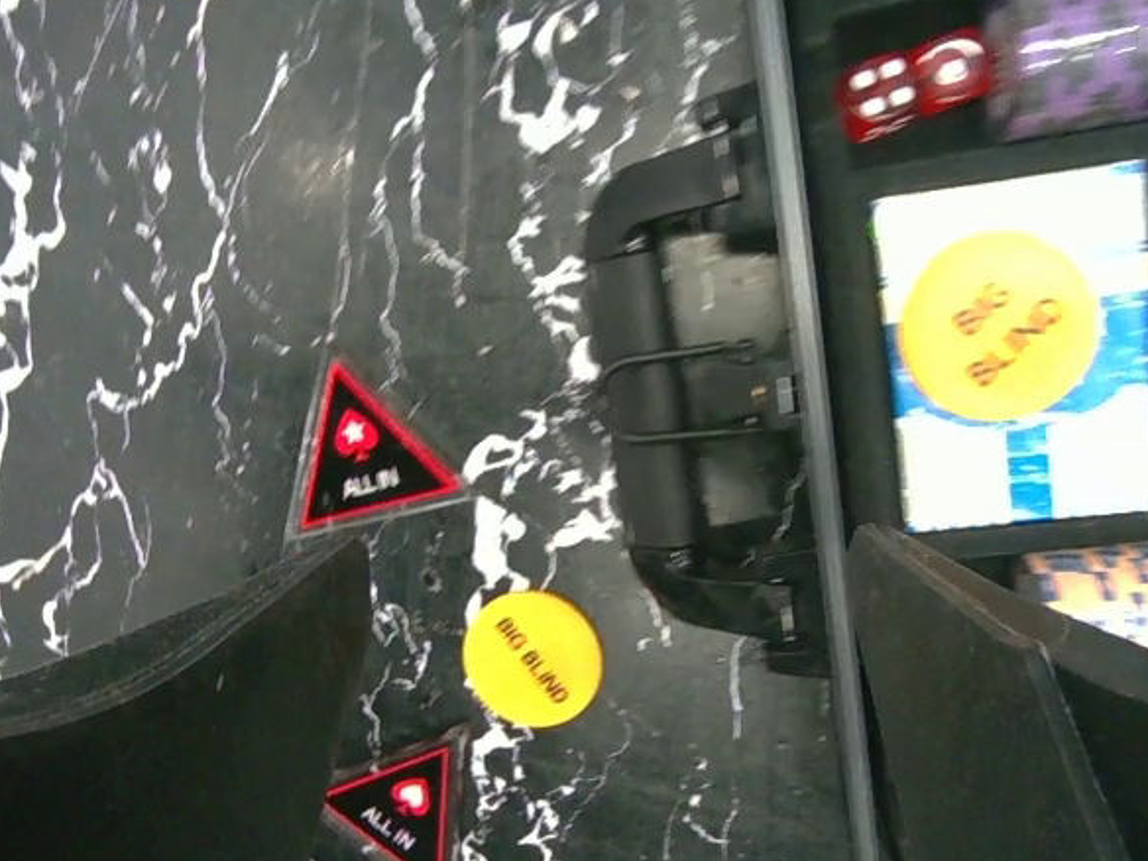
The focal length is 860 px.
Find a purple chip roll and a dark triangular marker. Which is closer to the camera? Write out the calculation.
Purple chip roll: pixel (1133, 38), depth ≈ 19.5 cm
Dark triangular marker: pixel (380, 474), depth ≈ 28.3 cm
Comparison: 19.5 < 28.3
Answer: purple chip roll
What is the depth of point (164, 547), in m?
0.31
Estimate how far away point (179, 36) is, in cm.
28.0
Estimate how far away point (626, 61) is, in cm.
25.8
